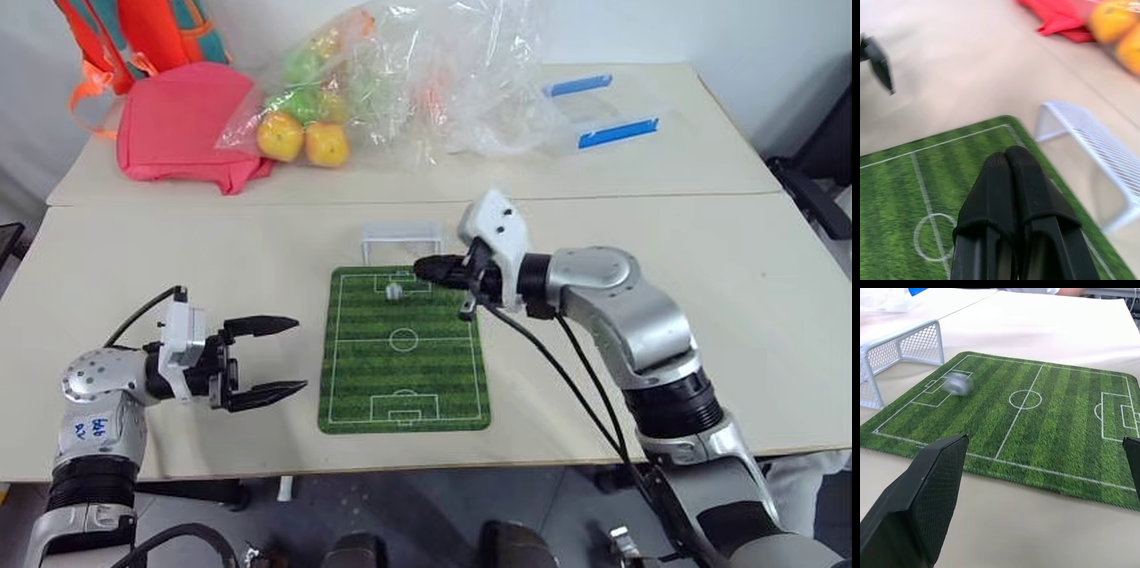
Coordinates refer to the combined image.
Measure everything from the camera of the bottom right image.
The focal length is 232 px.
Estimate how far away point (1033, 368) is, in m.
0.288
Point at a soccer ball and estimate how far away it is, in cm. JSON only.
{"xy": [960, 383], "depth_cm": 23.6}
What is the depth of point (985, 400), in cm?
22.6
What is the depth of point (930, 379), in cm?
25.7
